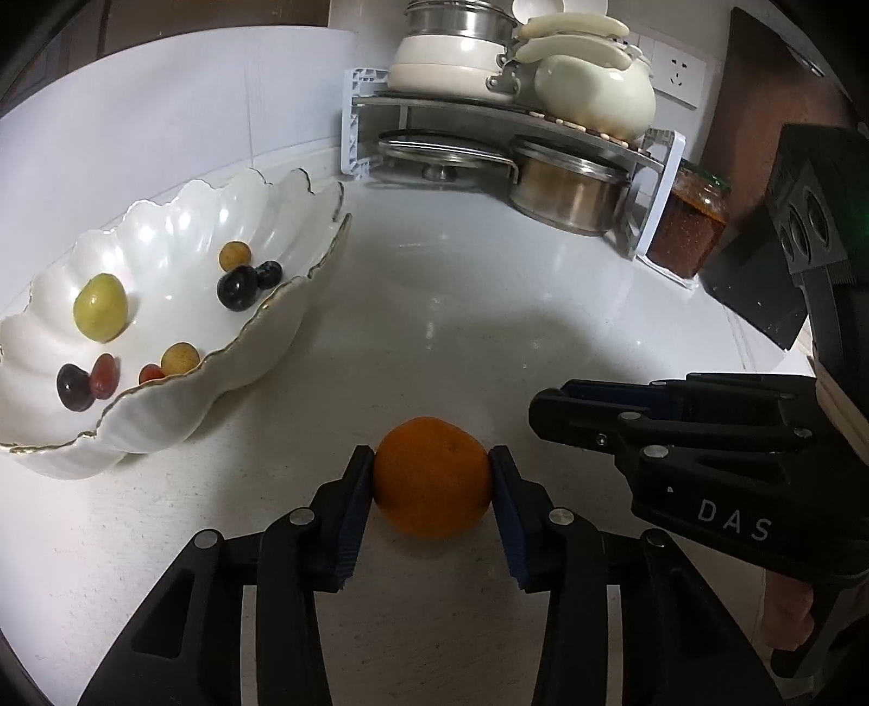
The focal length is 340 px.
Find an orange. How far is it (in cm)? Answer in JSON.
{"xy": [433, 476], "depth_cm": 9.9}
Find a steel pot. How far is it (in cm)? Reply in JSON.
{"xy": [571, 192], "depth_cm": 31.9}
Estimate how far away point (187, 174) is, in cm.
24.9
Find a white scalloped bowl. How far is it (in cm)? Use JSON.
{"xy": [161, 251], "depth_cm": 21.4}
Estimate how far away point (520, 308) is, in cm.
23.1
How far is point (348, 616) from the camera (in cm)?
9.6
